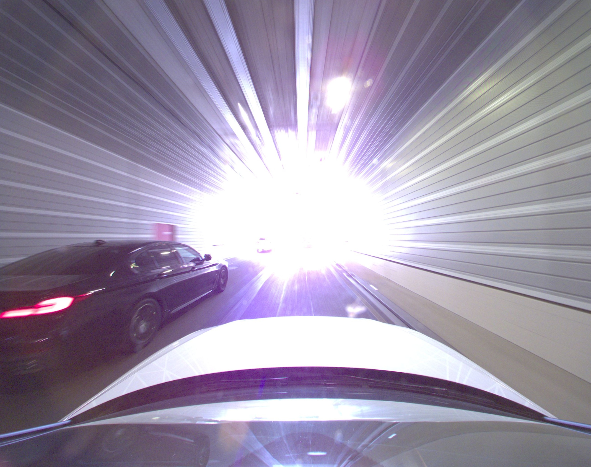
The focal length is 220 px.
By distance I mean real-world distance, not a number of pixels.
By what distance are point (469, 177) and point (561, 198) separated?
135 centimetres

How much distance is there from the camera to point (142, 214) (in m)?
8.02

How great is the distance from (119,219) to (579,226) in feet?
32.1

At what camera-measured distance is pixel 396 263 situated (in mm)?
6489

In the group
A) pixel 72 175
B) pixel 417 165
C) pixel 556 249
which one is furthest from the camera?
pixel 72 175

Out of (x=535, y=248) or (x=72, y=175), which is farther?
(x=72, y=175)

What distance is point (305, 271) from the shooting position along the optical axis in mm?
9119

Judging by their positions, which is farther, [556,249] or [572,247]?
[556,249]

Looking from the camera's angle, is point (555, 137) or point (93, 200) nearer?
point (555, 137)

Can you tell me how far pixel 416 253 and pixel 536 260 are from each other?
8.94 feet

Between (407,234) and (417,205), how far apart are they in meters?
0.84

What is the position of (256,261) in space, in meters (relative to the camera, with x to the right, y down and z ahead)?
(-2.40, 1.62, 12.40)

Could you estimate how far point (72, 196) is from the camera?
561 centimetres

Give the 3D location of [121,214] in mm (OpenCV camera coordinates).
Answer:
(-5731, -581, 7127)

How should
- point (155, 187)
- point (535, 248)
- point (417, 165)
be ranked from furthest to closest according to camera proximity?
point (155, 187) → point (417, 165) → point (535, 248)

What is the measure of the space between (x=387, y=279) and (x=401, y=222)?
196cm

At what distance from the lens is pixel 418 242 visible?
206 inches

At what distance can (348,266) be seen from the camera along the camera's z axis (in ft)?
33.3

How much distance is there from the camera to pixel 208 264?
524cm

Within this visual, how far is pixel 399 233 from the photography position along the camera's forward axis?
621 centimetres

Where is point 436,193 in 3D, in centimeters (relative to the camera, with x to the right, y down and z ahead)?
(277, -78, 448)

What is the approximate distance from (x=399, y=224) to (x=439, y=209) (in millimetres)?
1834

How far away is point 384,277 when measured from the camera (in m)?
7.36
